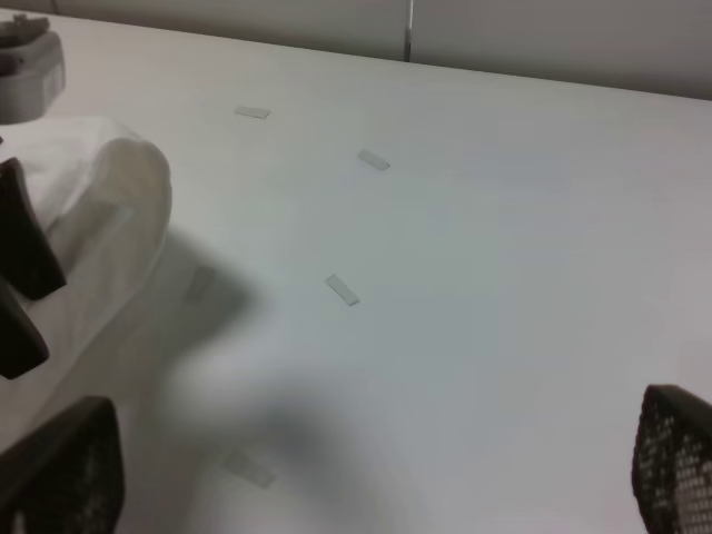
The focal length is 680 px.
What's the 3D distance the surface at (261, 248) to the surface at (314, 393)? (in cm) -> 13.5 cm.
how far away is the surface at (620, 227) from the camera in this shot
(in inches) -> 21.3 in.
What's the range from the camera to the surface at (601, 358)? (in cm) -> 45.6 cm.
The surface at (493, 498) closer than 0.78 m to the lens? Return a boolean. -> True
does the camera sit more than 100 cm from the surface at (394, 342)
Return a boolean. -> False
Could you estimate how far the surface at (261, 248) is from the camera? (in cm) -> 51.6 cm.
